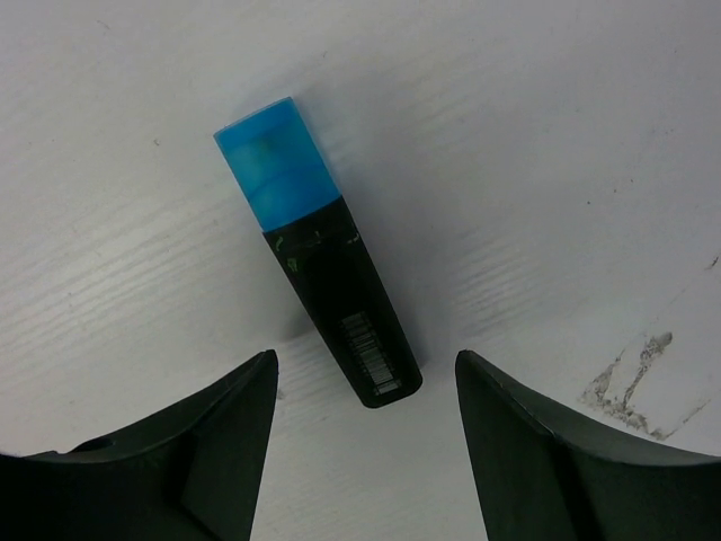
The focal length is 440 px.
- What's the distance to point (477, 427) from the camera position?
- 4.8 inches
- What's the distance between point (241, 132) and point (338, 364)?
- 3.2 inches
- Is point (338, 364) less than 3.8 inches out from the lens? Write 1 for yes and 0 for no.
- 0
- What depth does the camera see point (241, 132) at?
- 4.8 inches
